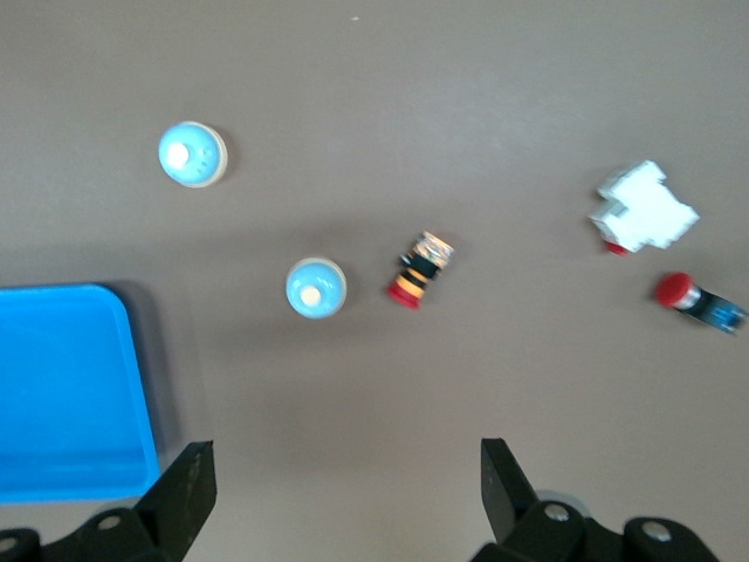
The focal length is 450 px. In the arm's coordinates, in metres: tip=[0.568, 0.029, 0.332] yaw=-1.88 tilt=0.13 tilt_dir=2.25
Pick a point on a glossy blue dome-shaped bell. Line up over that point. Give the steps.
Glossy blue dome-shaped bell: at (191, 149)
Going straight down, the gripper lands at: (385, 270)
Error right in the picture: about -0.183 m
Error up in the picture: about 0.126 m
Picture right, in the arm's axes = (cos(yaw), sin(yaw)) = (cos(-1.88), sin(-1.88)) = (-0.304, -0.953)
Picture up, in the arm's axes = (-sin(yaw), cos(yaw)) = (0.953, -0.304)
Move = error right * picture right + error up * picture up = -0.183 * (-0.304, -0.953) + 0.126 * (0.953, -0.304) = (0.176, 0.136) m
Goal = tip + move = (0.568, 0.029) + (0.176, 0.136) = (0.744, 0.165) m
Distance to move = sqrt(0.176^2 + 0.136^2) = 0.222 m
Lined up before the move (within 0.02 m)? 0.222 >= 0.02, so no
